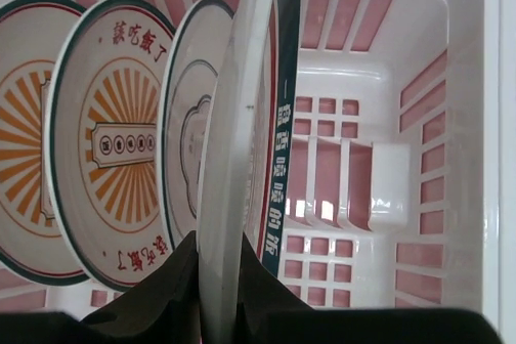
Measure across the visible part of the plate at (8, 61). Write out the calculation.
True span ≈ 14.5 cm
Edge pixels: (16, 0), (19, 274)
Apparent span = √((19 - 16)² + (274 - 0)²) = 274 px
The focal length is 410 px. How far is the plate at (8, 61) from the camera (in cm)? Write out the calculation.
Distance = focal length · true span / apparent span = 410 · 14.5 / 274 = 21.7 cm
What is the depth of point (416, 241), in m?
0.266
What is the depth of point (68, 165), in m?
0.196
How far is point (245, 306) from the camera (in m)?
0.079
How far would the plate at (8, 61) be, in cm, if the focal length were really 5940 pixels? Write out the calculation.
Distance = focal length · true span / apparent span = 5940 · 14.5 / 274 = 314.3 cm
